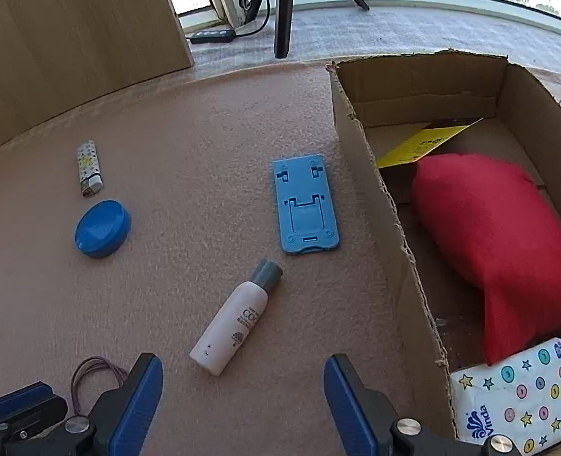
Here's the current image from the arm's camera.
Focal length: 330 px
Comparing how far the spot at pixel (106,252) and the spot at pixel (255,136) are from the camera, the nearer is the spot at pixel (106,252).
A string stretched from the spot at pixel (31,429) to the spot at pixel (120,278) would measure 127 millimeters.
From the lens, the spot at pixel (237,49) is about 379 millimeters away.
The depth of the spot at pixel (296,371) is 169 millimeters.
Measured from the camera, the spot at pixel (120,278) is 221 millimeters away.
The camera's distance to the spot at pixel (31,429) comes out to 120 millimeters.
